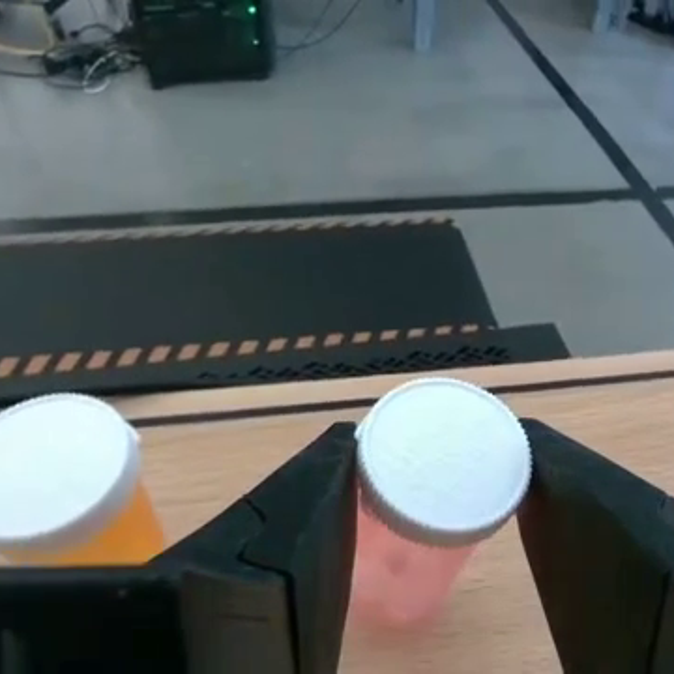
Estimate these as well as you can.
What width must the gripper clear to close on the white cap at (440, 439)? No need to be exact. ~25 mm
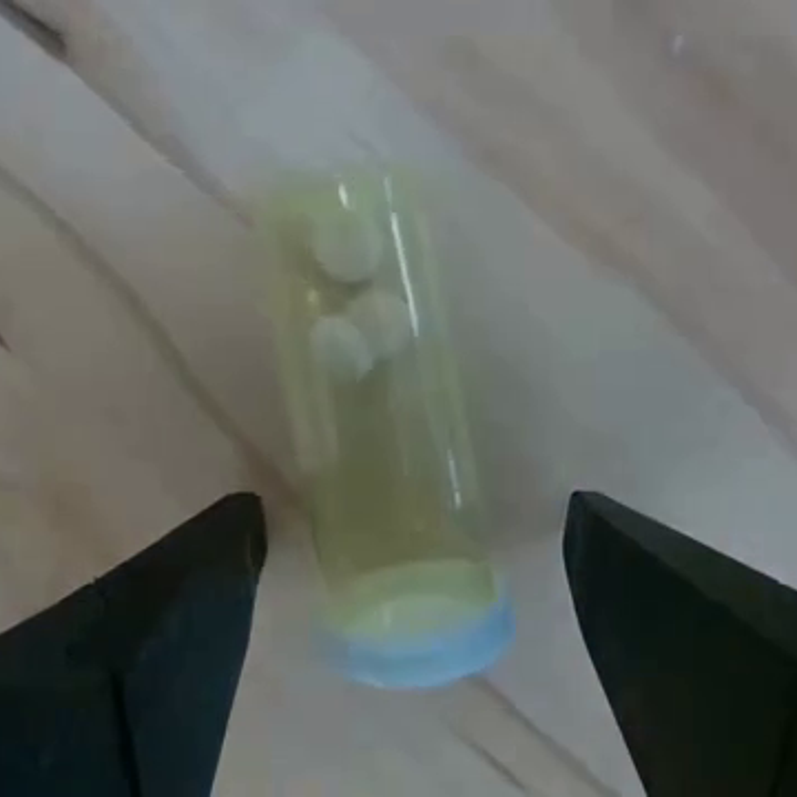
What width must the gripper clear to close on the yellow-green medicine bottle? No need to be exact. ~23 mm
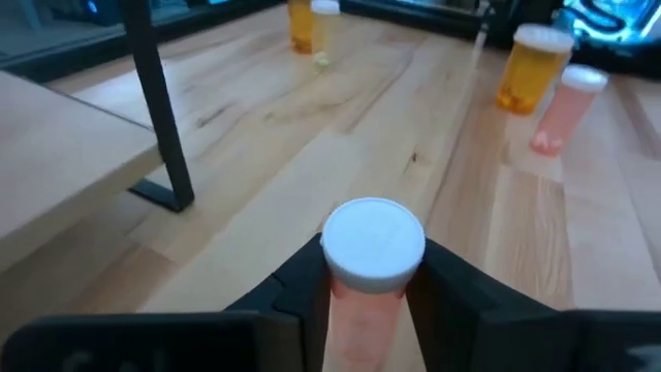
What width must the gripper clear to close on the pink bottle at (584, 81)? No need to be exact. ~25 mm
